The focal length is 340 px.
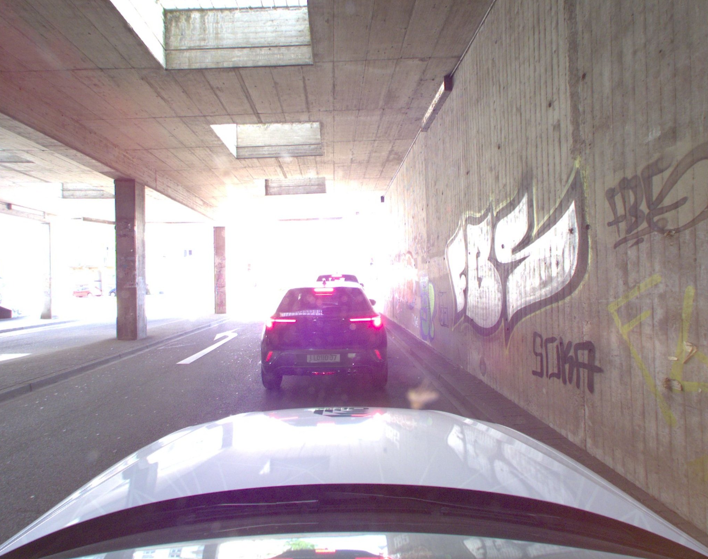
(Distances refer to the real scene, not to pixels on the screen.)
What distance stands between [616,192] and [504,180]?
5.55 ft

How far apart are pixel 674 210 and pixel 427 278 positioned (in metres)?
5.45

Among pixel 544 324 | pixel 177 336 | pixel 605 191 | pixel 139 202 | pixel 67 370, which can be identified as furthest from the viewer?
pixel 177 336

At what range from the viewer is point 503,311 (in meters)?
4.21

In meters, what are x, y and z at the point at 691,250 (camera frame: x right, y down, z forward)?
(1.93, -0.16, 2.04)

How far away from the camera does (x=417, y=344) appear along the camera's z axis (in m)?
7.51

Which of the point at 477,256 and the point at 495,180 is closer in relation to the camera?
the point at 495,180

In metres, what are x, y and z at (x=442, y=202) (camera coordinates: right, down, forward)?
(1.63, -1.43, 6.40)

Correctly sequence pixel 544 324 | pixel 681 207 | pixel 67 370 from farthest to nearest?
pixel 67 370 > pixel 544 324 > pixel 681 207

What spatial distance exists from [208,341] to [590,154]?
8.38 m

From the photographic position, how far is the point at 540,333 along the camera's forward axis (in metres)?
3.47

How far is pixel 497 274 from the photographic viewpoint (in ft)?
14.3

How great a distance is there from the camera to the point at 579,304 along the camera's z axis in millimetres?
2920

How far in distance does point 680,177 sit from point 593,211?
66 centimetres

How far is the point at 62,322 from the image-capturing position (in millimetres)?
14296

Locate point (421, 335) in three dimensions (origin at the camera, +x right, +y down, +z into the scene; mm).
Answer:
(1593, 1336, 8134)

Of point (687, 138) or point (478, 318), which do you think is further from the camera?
point (478, 318)

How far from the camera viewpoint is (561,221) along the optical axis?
312cm

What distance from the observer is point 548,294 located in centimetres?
336

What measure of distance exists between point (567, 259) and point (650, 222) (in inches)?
32.1

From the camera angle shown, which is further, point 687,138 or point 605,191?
point 605,191

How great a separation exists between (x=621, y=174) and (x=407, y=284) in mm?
7236

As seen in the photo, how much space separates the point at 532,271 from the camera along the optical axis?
3604 mm
